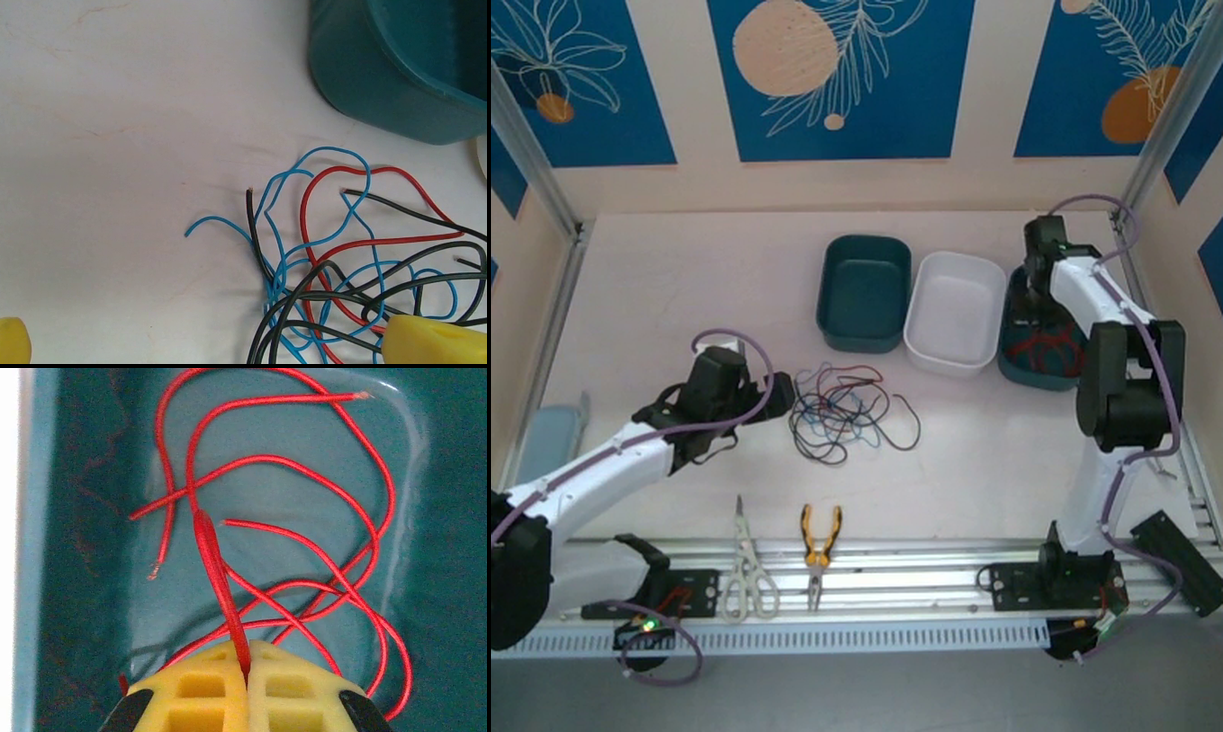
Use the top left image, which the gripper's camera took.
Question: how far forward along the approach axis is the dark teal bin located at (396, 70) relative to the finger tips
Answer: 0.124 m

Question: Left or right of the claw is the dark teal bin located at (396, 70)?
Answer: right

